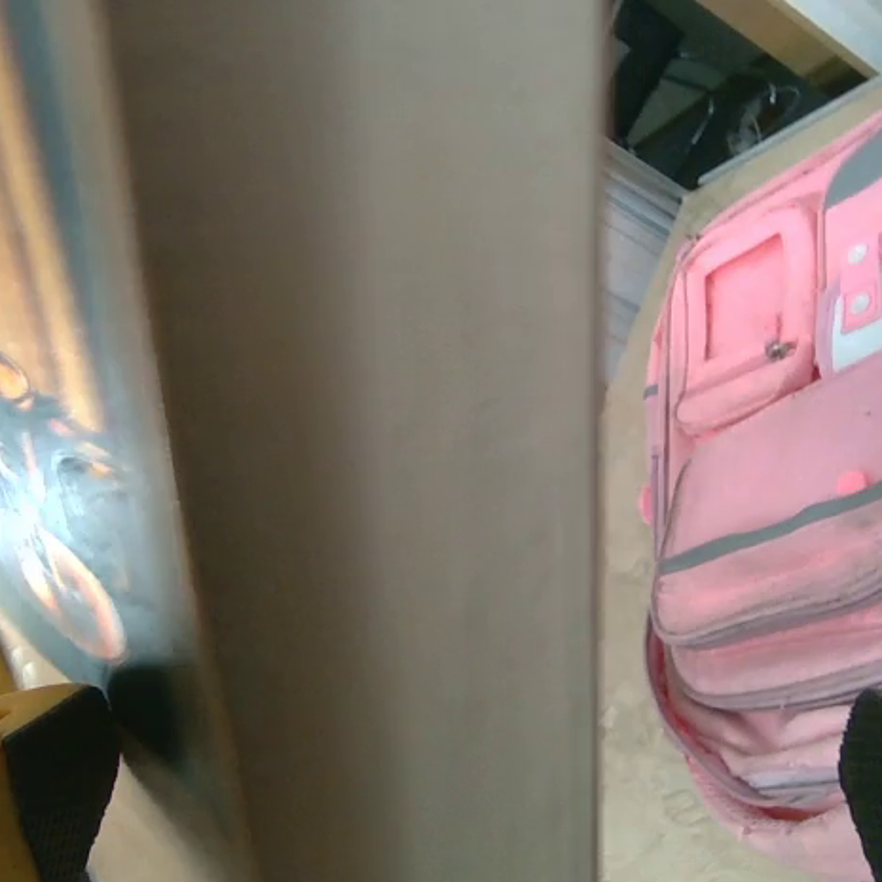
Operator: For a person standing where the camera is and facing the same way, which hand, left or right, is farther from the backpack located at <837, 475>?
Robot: Left.
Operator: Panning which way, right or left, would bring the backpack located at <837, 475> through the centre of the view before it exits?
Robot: Right.
